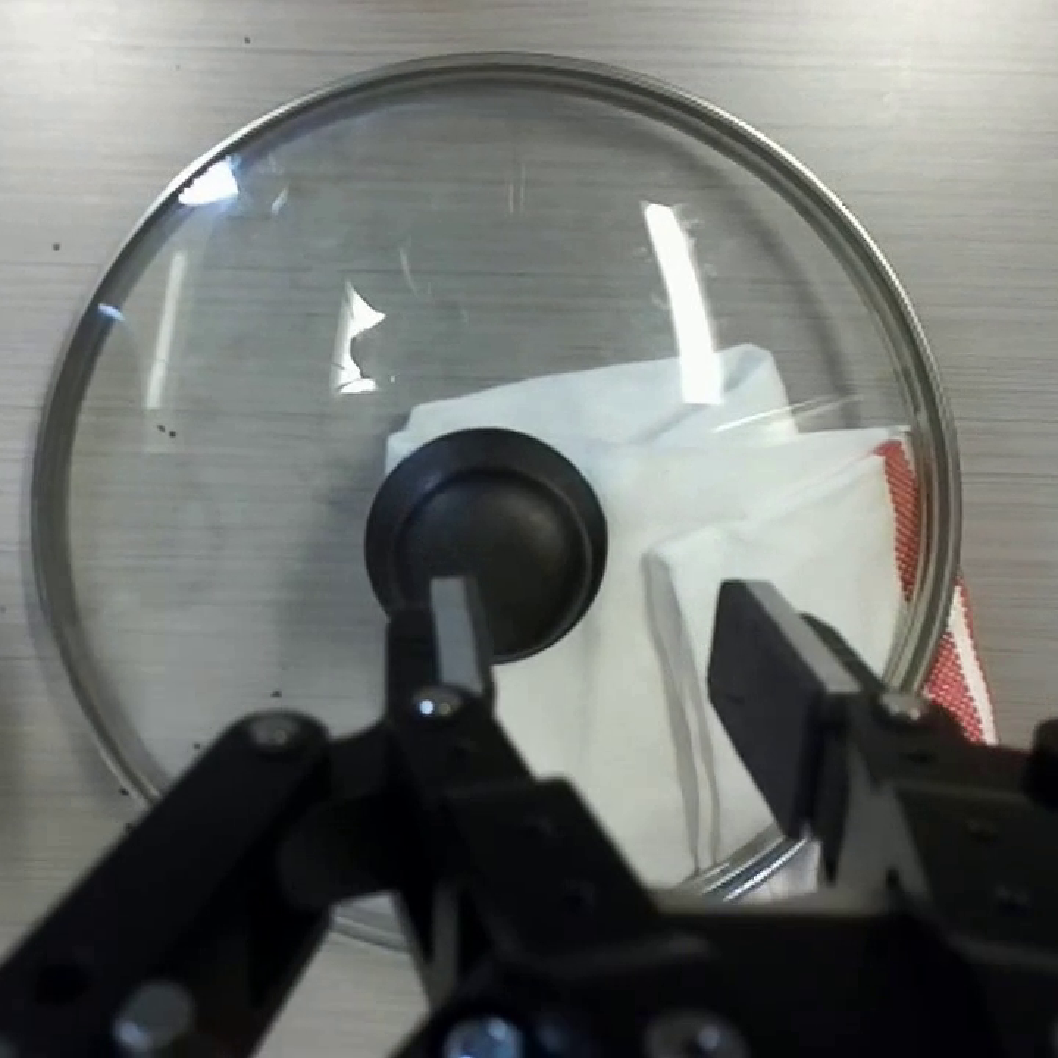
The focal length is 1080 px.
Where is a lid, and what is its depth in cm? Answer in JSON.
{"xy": [500, 247], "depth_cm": 30.1}
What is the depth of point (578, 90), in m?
0.292
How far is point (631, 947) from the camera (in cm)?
8.3
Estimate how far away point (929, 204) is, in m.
0.300
